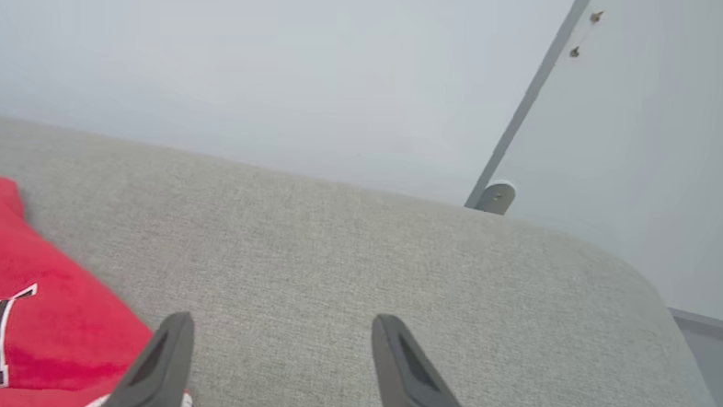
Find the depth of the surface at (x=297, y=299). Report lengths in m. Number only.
0.301
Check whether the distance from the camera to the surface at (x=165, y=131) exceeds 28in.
nope
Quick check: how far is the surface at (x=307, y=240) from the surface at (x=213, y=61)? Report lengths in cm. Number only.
27.4
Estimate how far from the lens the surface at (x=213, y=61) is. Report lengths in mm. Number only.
506
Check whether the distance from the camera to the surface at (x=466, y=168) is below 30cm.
nope
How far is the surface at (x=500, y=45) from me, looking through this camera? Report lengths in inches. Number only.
19.9
